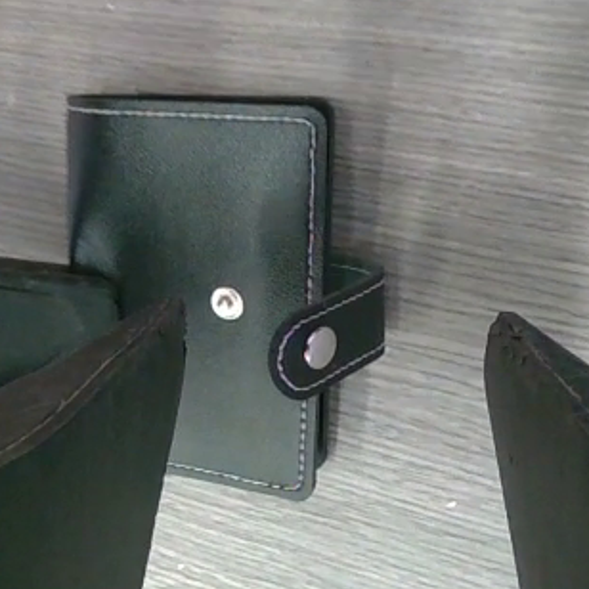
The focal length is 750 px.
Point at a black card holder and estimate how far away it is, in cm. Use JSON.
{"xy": [199, 197], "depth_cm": 19.0}
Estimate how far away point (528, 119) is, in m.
0.180
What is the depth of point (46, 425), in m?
0.086
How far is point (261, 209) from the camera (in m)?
0.186
